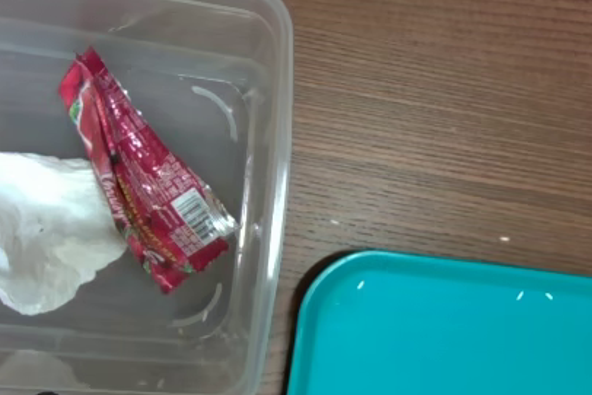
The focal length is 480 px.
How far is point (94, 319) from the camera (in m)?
0.292
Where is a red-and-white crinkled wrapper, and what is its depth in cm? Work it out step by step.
Pixel: (175, 223)
Edges: (62, 83), (206, 264)
Size in pixels = √((206 − 62)² + (264 − 83)²) = 231 px
True size ≈ 13.2 cm
Depth = focal length × true size ÷ size in pixels = 480 × 13.2 ÷ 231 = 27.4 cm
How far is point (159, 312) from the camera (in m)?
0.297
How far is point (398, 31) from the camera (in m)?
0.309
